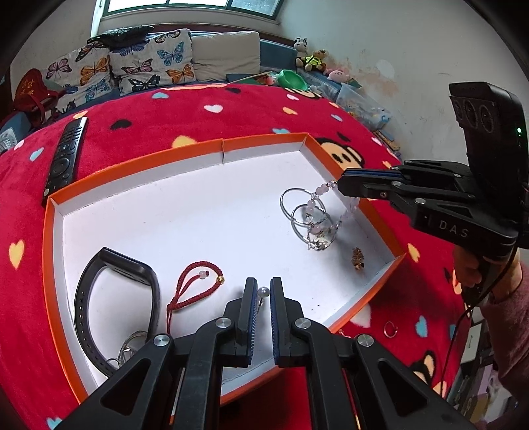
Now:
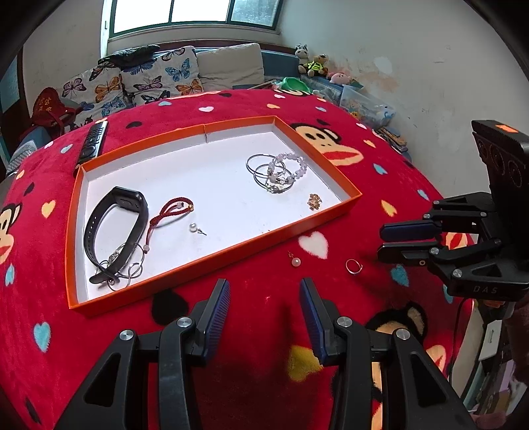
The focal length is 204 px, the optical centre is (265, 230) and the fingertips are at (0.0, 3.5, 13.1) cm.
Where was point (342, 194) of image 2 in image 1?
[383, 249]
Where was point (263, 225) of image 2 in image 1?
[312, 299]
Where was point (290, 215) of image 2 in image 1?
[337, 283]
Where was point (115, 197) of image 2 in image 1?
[105, 263]
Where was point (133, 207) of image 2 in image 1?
[135, 278]
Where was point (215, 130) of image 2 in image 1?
[235, 148]
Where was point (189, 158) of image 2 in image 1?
[203, 187]
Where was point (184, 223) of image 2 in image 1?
[215, 302]
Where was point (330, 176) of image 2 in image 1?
[371, 223]
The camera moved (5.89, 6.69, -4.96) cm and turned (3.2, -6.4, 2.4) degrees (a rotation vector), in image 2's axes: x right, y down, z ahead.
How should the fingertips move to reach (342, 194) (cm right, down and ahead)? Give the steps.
Same point in image 1: (383, 249)
Lens distortion: too large to triangulate
Depth by eye: about 22.9 cm
Right of the camera: about 9.2 cm
Down from the camera: about -4.3 cm
Offset = (right, down, depth) - fingertips = (9.2, -4.3, 22.9) - (0.0, 3.5, 13.1) = (9.2, -7.8, 9.8) cm
Between the fingers? no
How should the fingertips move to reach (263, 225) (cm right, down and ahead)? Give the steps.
Same point in image 1: (312, 299)
Lens distortion: small
With the camera's turn undone = (312, 299) rotated by (-3.2, 6.4, -2.4) degrees = (341, 312)
Shift in y = 312 - 225 = 87 px
Pixels from centre = 312 - 230 = 82 px
Depth = (focal length * move down - pixels from centre * move ahead) / shift = (204 * 6.69 - 82 * (-4.96)) / 87 = (1364.76 - (-406.72)) / 87 = 1771.48 / 87 = 20.4 cm
Right of the camera = (x - centre x) * depth / focal length = (263 - 265) * 20.4 / 204 = -0.2 cm
Down from the camera = (y - centre y) * depth / focal length = (225 - 230) * 20.4 / 204 = -0.5 cm
Offset = (right, down, depth) - fingertips = (-0.2, -0.5, 20.4) - (0.0, 3.5, 13.1) = (-0.2, -4.0, 7.3) cm
Between the fingers? no
